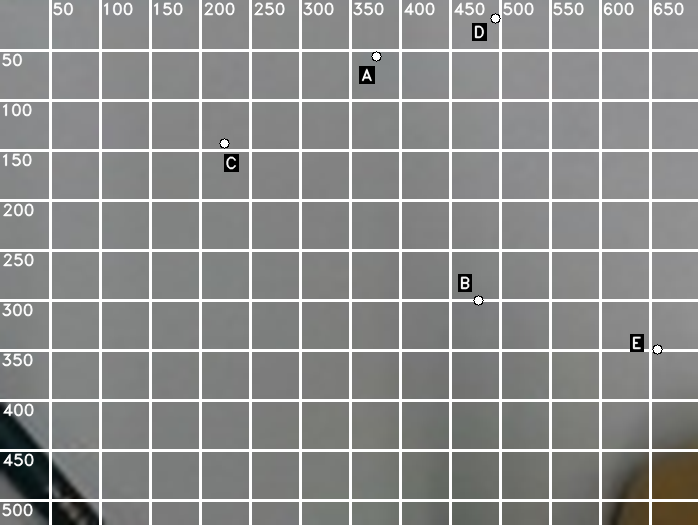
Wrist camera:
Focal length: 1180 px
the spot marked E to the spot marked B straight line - 4 cm
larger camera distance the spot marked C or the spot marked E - the spot marked E
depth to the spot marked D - 21 cm
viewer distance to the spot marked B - 21 cm
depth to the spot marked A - 20 cm
